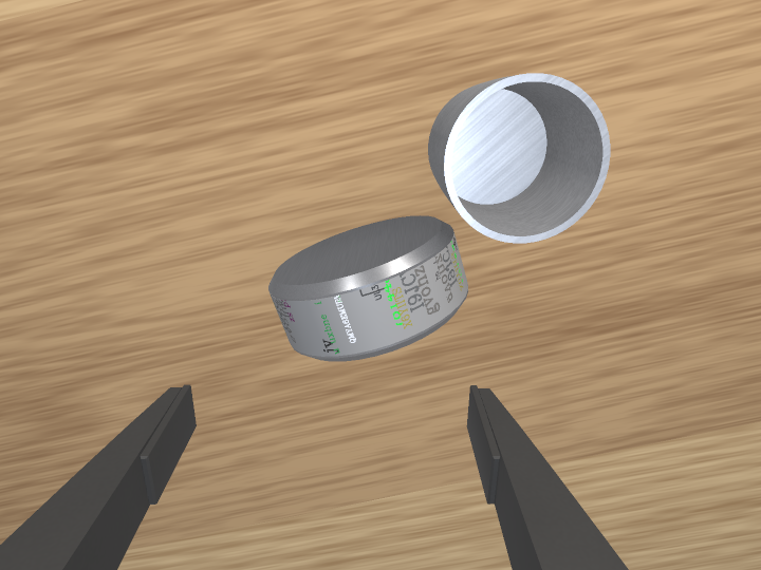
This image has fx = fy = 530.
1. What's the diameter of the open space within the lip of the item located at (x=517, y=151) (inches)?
2 inches
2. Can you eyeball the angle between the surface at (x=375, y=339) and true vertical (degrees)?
89°
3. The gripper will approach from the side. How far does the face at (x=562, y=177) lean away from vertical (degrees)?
1°
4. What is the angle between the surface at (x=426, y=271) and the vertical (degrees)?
52°
